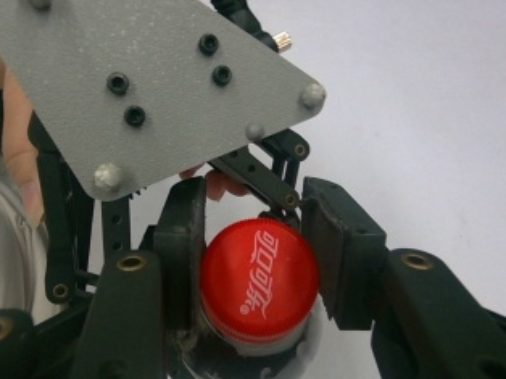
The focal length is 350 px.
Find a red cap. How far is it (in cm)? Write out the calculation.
Position in the image: (258, 289)
Edges: (202, 287), (318, 287)
Span in the image = 318 - 202 = 116 px
Real span ≈ 2.8 cm
Distance = focal length * real span / span in the image = 350 * 2.8 / 116 = 8.4 cm
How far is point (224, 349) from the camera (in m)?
0.118
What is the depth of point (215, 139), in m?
0.081
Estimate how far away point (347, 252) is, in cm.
7.4
